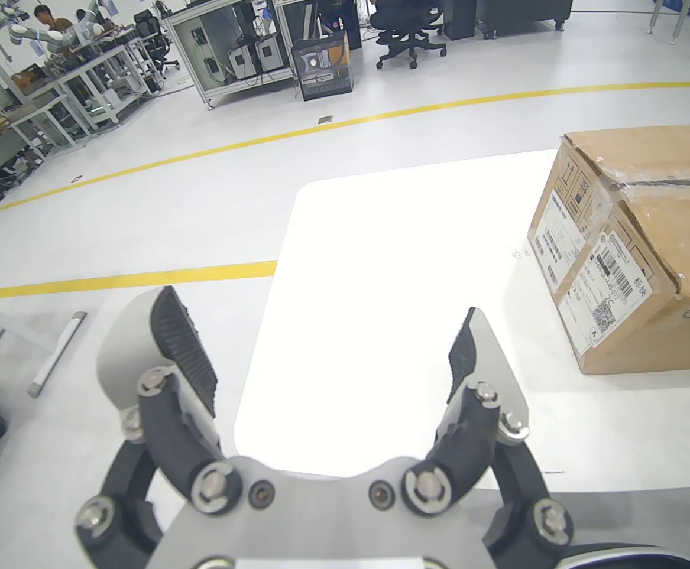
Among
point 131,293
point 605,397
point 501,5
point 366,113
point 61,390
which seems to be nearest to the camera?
point 605,397

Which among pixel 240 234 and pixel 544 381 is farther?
pixel 240 234

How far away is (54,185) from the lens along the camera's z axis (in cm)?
242.4

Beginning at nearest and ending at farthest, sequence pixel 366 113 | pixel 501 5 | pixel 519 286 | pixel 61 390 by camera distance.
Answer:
pixel 519 286
pixel 61 390
pixel 366 113
pixel 501 5

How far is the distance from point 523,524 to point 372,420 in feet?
0.889

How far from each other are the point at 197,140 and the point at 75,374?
6.941 ft

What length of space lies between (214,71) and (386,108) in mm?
2052

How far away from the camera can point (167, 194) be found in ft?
6.238

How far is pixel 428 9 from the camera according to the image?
2.579 metres

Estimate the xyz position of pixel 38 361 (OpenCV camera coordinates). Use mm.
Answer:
(-1464, 364, 1155)

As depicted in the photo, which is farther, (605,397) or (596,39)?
(596,39)

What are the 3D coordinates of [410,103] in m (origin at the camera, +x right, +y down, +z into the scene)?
(0.484, -1.350, 2.146)

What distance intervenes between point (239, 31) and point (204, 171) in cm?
193.0

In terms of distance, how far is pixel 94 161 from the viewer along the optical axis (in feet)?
8.502

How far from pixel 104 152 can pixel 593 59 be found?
14.888ft

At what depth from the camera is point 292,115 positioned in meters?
2.370

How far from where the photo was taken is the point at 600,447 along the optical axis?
270 millimetres

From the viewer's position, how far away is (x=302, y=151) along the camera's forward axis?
1.951 m

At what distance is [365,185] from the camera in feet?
1.942

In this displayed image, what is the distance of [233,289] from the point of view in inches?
49.88

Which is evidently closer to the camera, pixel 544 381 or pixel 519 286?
pixel 544 381

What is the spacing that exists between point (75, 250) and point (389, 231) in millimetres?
2181

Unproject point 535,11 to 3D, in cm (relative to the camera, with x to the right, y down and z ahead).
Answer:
(191.2, -273.2, 274.6)
